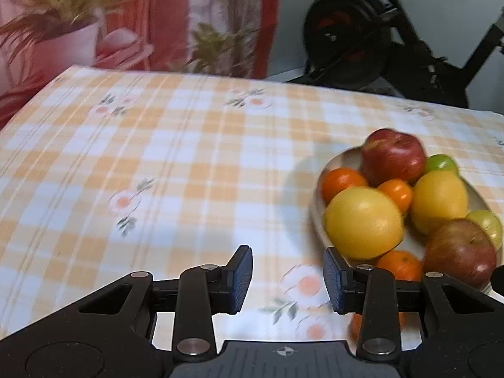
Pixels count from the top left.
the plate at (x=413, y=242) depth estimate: 26.7 centimetres
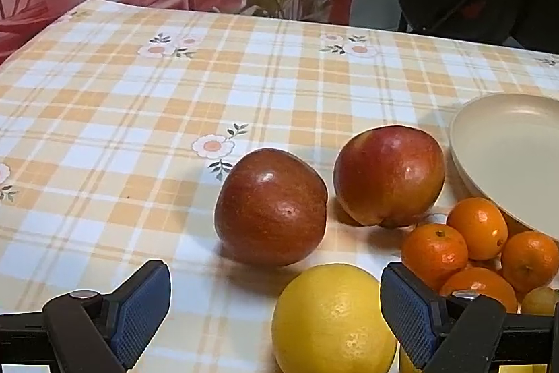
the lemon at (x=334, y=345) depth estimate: 18.8 centimetres
